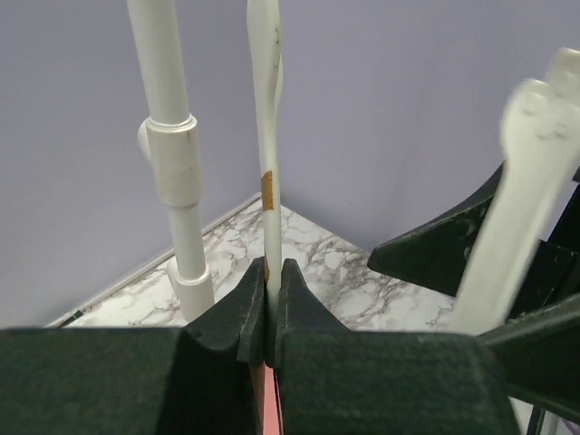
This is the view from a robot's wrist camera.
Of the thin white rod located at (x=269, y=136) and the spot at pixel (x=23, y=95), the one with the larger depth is the spot at pixel (x=23, y=95).
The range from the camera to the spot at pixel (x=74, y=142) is 54.8 cm.
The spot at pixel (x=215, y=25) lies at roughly 65.2 cm from the camera.
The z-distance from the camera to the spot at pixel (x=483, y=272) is 14.3 cm.
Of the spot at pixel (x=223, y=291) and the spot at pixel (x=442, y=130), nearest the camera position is the spot at pixel (x=442, y=130).
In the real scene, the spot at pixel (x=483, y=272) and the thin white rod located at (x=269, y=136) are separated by 10.3 cm, point to point.
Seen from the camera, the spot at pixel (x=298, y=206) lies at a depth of 97.0 cm.
